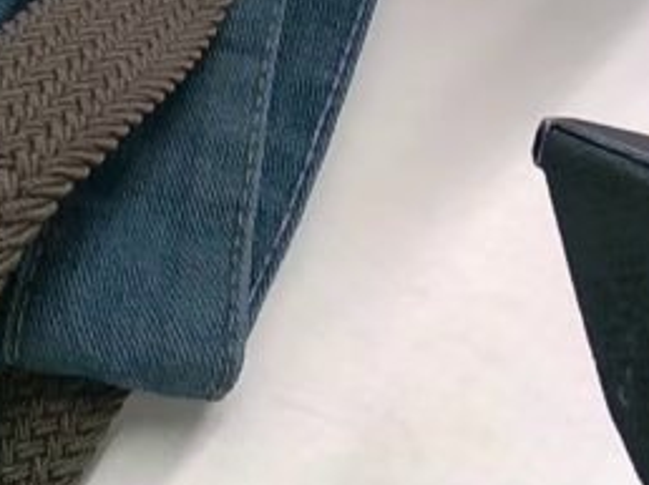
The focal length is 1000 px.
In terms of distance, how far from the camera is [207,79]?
0.551 feet

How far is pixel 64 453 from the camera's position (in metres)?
0.155

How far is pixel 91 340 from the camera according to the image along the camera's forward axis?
0.491ft

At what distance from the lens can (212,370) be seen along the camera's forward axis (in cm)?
15.6

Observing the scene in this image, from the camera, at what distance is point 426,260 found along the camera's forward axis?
20.9 centimetres

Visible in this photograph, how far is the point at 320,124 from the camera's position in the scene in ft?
0.635

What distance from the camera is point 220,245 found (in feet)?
0.529

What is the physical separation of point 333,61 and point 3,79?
8.1 cm

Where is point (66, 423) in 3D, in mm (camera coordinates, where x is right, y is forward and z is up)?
(-40, 156, -28)

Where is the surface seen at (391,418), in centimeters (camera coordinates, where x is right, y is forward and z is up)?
(1.2, 19.6, -3.2)

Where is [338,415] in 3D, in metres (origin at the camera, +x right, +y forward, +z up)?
(0.002, 0.193, -0.032)

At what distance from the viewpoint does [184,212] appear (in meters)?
0.160

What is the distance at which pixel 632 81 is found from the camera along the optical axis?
245mm
